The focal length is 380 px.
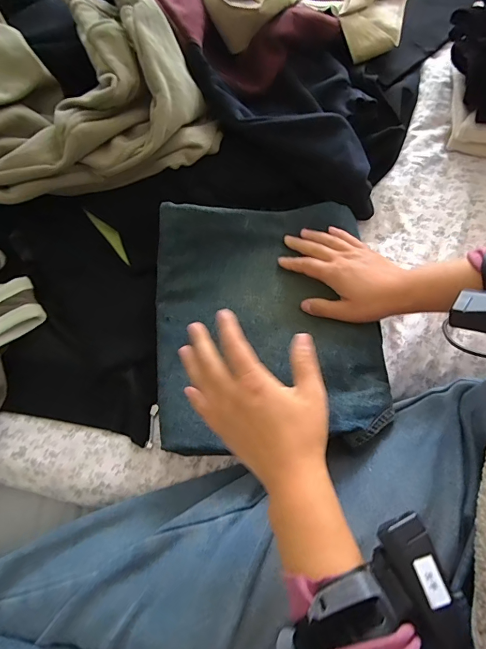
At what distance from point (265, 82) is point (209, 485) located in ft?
1.838

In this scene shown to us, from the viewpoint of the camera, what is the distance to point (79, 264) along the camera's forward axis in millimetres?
488

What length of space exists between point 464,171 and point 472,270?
0.275 metres

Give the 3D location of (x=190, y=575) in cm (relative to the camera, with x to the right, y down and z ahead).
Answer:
(-4.7, 22.5, 34.1)

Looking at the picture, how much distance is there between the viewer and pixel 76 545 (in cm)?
39.5

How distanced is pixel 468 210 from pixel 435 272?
21.2 centimetres

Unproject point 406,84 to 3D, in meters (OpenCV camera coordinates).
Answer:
(0.242, -0.355, 0.563)

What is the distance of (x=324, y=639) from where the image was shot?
0.212 metres

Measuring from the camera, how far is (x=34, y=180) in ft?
1.407

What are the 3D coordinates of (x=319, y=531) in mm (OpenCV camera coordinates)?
(50, 136, 250)

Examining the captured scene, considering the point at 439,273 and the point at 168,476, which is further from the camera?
the point at 168,476

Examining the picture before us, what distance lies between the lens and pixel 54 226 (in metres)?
0.484

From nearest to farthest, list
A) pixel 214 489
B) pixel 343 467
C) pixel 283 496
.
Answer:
1. pixel 283 496
2. pixel 343 467
3. pixel 214 489

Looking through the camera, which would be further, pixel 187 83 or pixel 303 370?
pixel 187 83

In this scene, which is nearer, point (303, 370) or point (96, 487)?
point (303, 370)

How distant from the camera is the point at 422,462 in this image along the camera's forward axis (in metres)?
0.331

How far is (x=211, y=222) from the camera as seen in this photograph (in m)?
0.457

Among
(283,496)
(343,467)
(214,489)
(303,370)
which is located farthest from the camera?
(214,489)

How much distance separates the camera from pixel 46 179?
432 mm

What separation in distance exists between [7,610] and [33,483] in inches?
4.63

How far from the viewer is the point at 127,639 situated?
33.0 cm

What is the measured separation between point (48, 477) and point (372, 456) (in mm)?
349

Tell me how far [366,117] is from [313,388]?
1.326 feet
